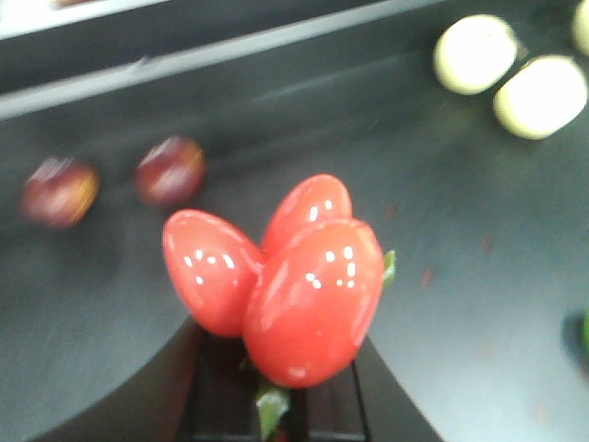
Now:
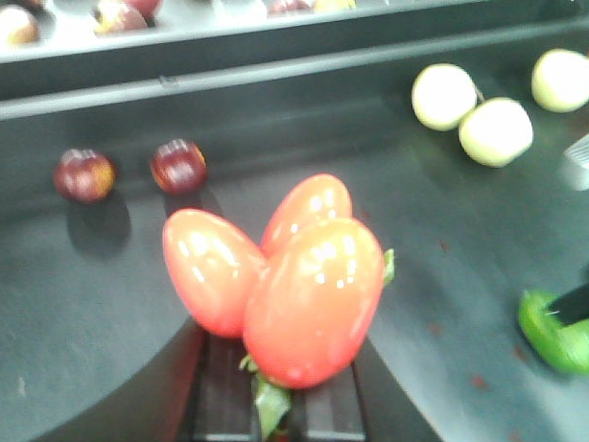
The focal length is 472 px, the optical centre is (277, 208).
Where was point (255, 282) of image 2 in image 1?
moved
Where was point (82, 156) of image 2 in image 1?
[56, 169]
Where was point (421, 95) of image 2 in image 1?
[449, 56]
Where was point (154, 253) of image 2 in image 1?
[151, 278]
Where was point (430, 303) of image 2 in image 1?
[475, 318]
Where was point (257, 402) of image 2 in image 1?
moved
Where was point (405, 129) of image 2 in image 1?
[430, 98]
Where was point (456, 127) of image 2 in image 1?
[490, 91]
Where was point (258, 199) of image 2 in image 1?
[266, 200]
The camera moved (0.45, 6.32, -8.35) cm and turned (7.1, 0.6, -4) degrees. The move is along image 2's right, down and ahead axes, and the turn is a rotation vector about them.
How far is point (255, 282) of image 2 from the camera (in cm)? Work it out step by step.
In image 1: it moved, so can't triangulate
Depth ≈ 9.4 cm
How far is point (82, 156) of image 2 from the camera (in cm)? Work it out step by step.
In image 1: (56, 169)
Lens distortion: small
Without the rotation = (56, 169) rotated by (-7.1, -0.6, 4) degrees = (52, 212)
Parallax in y = 212 - 156 = 56 px
Pixels from centre = 212 - 208 = 4 px
Depth = (focal length · move down - pixels from centre · move ahead) / parallax = (472 · 6.32 - 4 · (-8.35)) / 56 = (2983.04 - (-33.4)) / 56 = 3016.44 / 56 = 53.9 cm
